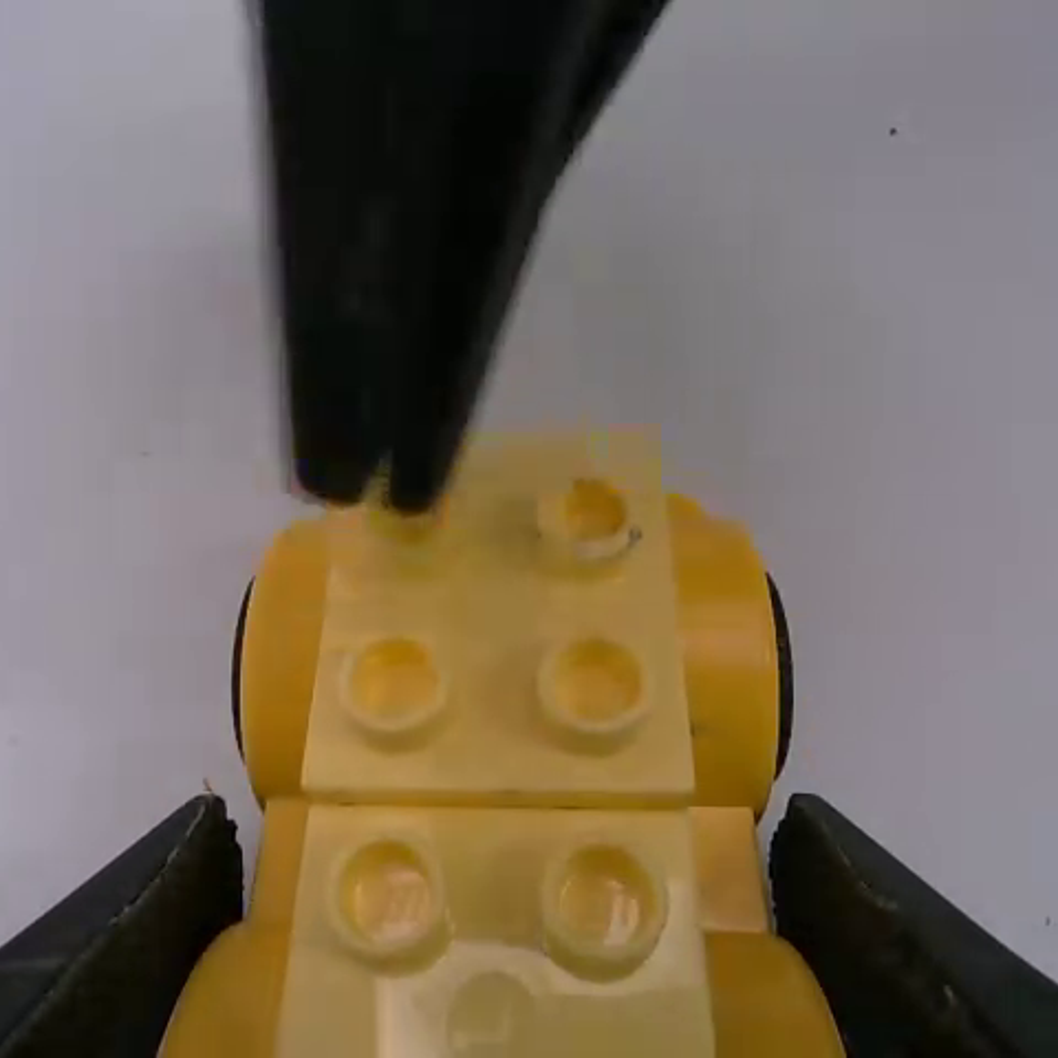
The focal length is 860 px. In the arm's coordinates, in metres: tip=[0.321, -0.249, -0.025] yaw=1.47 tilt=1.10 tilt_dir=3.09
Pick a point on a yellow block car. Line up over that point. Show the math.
Yellow block car: at (501, 739)
Going straight down, the gripper lands at: (490, 849)
Gap right in the picture ≈ 0.004 m
Gap up in the picture ≈ -0.002 m
Picture right, in the arm's axes = (cos(yaw), sin(yaw)) = (cos(1.47), sin(1.47)) = (0.101, 0.995)
Picture up, in the arm's axes = (-sin(yaw), cos(yaw)) = (-0.995, 0.101)
Move = gap right × picture right + gap up × picture up = 0.004 × (0.101, 0.995) + (-0.002) × (-0.995, 0.101) = (0.002, 0.004) m
Target = tip + move = (0.321, -0.249) + (0.002, 0.004) = (0.323, -0.245) m
Distance to move = √(0.002² + 0.004²) = 0.004 m
Lined up to begin with (within 0.02 m)? 0.004 < 0.02, so yes
